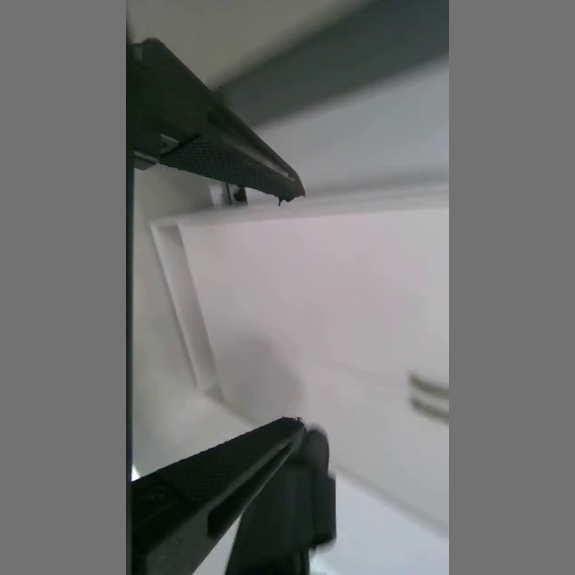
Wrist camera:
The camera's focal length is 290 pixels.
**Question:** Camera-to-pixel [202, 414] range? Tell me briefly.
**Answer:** Its depth is about 0.875m.

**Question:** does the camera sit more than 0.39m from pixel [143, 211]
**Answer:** yep

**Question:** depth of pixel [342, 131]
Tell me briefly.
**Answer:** Maybe 0.567m.

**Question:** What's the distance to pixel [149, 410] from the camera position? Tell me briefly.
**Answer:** Depth: 0.761m.

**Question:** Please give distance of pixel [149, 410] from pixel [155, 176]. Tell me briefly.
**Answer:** I get 0.594m.

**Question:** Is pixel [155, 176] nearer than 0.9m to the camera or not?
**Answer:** yep

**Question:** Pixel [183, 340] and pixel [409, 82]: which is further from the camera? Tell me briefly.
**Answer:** I'd go with pixel [183, 340].

